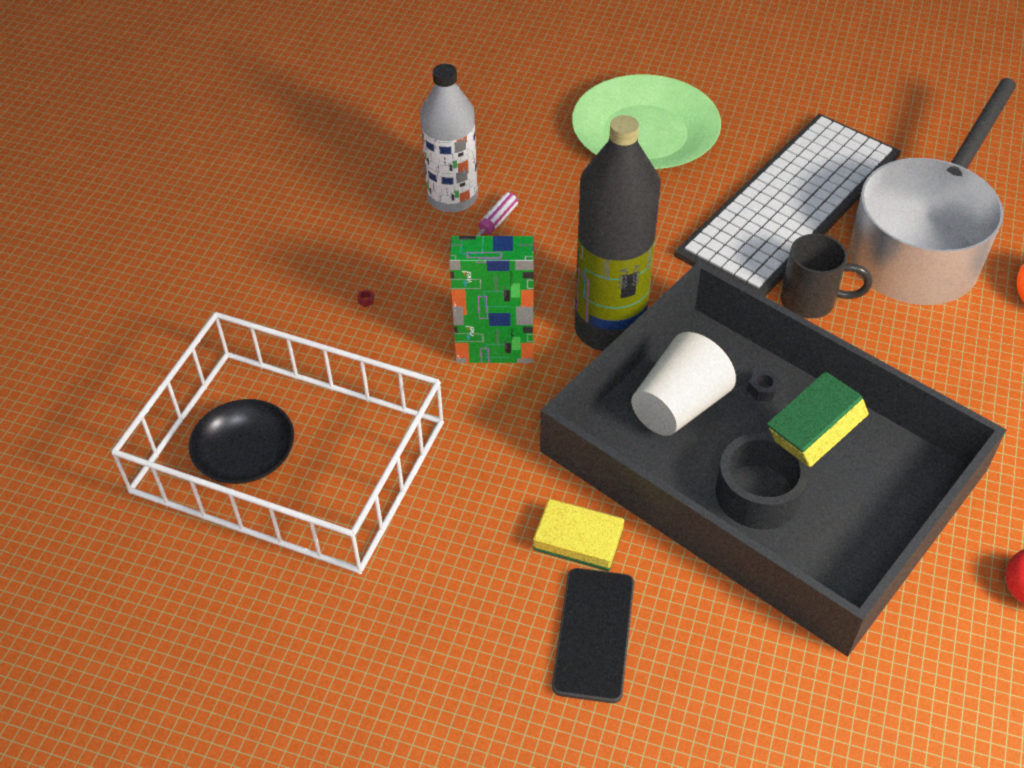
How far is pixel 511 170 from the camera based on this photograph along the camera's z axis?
174.1cm

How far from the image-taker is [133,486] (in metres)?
1.40

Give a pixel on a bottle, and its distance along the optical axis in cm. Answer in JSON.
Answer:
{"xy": [449, 143], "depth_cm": 159.8}

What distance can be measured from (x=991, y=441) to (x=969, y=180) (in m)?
0.41

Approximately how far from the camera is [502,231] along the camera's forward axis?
1664 mm

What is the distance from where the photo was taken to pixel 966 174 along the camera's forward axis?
159.1 centimetres

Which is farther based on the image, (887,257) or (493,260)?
(887,257)

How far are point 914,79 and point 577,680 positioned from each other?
1.10 m

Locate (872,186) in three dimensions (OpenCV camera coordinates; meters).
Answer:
(0.459, -0.251, 1.605)

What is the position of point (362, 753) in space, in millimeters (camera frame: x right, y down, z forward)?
(-143, 353, 1206)

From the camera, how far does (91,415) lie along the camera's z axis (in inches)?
58.00

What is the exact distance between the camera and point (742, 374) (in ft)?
4.92

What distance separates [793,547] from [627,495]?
18.4cm

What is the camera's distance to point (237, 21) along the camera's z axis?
6.472 feet

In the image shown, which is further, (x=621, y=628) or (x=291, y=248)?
(x=291, y=248)

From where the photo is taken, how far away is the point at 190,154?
5.807 ft

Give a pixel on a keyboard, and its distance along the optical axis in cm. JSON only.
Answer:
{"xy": [787, 203], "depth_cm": 166.7}

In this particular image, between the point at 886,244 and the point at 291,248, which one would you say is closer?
the point at 886,244

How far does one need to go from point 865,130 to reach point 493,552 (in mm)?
869
